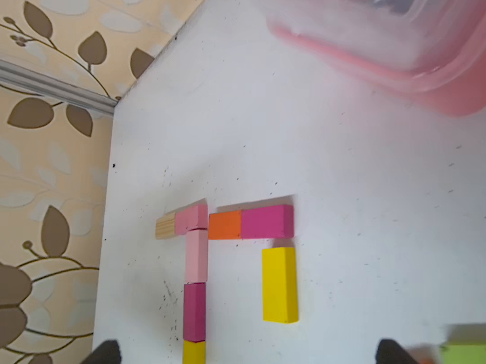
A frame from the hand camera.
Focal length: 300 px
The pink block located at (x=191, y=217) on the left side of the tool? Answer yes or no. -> Yes
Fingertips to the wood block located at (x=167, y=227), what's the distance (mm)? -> Roughly 366 mm
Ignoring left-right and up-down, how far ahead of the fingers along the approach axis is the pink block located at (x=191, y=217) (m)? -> Roughly 0.272 m
